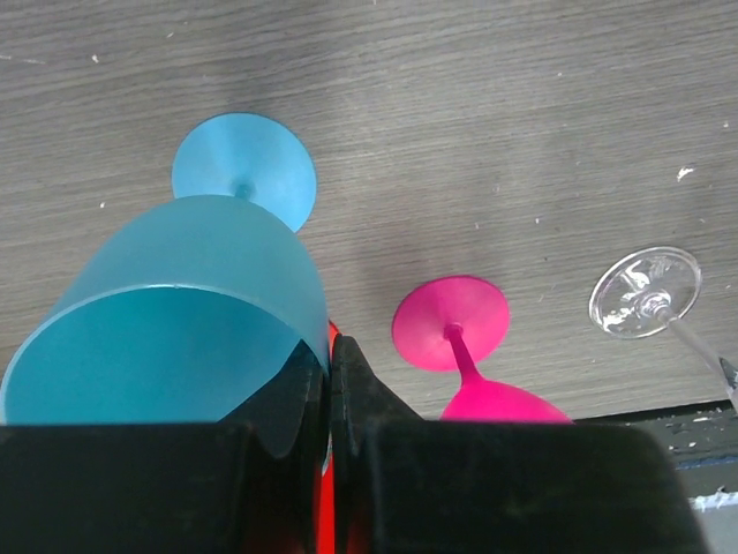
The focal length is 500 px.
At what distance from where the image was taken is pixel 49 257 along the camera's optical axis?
26.5cm

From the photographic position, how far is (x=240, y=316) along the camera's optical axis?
6.87 inches

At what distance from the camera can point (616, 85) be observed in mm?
254

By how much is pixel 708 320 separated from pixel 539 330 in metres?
0.116

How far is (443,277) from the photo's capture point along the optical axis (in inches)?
11.90

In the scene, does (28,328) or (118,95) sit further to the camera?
(28,328)

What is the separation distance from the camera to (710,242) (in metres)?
0.311

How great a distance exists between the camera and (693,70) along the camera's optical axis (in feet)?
0.836

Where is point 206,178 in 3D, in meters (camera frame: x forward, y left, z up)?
(0.251, 0.084, 0.051)

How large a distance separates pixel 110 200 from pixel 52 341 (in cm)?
15.5

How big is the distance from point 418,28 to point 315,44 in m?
0.047

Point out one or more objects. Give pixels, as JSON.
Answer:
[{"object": "light blue wine glass", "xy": [191, 289]}]

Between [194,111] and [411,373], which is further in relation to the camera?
[411,373]

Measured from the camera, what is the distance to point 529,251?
0.299 metres

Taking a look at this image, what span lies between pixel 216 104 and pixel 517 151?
155mm

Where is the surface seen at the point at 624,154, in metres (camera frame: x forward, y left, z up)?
(0.274, -0.136, 0.066)

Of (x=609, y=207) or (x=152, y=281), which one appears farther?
(x=609, y=207)

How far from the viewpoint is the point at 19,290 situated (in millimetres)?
273
